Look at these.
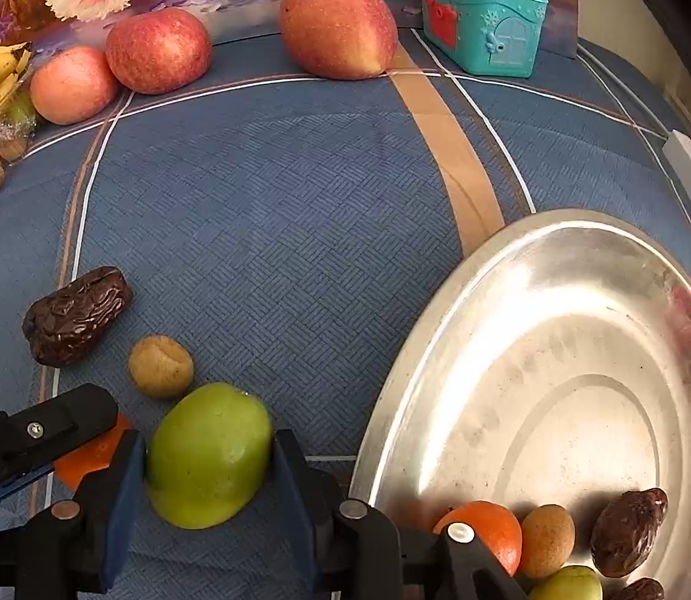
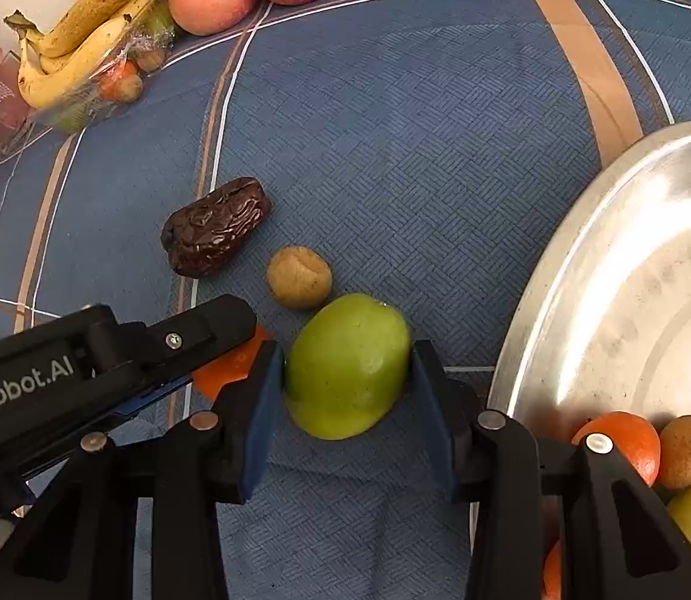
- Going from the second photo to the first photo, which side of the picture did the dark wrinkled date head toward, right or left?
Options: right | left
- left
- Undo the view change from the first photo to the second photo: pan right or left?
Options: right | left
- right
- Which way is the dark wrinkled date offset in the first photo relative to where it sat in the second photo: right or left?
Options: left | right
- left
